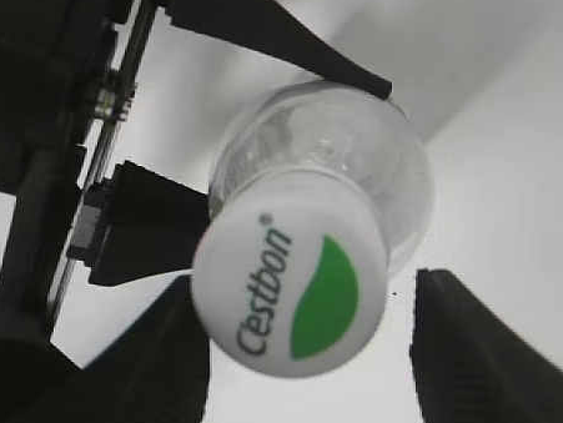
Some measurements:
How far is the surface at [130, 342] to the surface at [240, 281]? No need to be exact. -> 0.02 m.
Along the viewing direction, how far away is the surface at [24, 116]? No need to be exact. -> 0.14 m.
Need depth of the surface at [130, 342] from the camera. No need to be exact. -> 0.09 m.
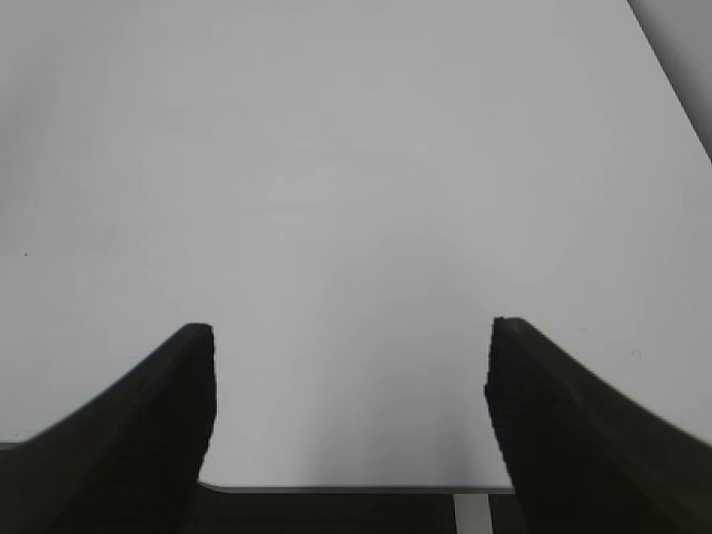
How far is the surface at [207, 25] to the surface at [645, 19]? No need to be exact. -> 0.48 m.
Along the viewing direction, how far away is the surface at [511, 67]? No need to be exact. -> 0.54 m.
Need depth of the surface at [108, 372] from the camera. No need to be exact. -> 0.35 m.
